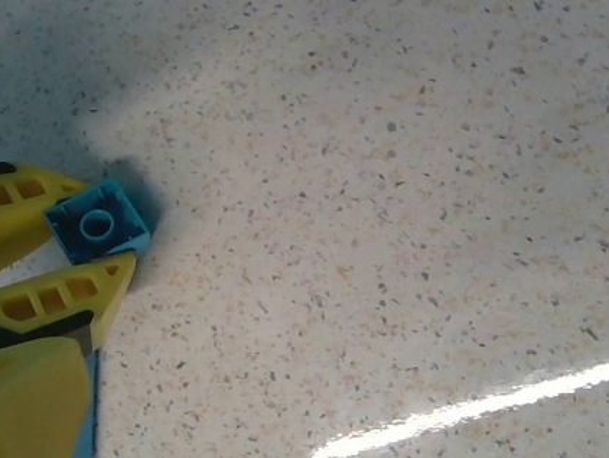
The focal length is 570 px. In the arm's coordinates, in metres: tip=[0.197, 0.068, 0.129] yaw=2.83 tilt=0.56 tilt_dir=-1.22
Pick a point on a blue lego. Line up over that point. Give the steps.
Blue lego: pixel (97, 223)
Going straight down, the gripper lands at: (481, 242)
Gap right in the image ≈ -0.163 m
Gap up in the image ≈ 0.002 m
Image right, in the arm's axes = (cos(yaw), sin(yaw)) = (cos(2.83), sin(2.83)) = (-0.952, 0.307)
Image up, in the arm's axes = (-sin(yaw), cos(yaw)) = (-0.307, -0.952)
Move = gap right × image right + gap up × image up = -0.163 × (-0.952, 0.307) + 0.002 × (-0.307, -0.952) = (0.155, -0.052) m
Target = tip + move = (0.197, 0.068) + (0.155, -0.052) = (0.352, 0.016) m
Distance to move = √(0.155² + (-0.052)²) = 0.163 m
Lined up already (within 0.02 m)? 0.163 ≥ 0.02, so no
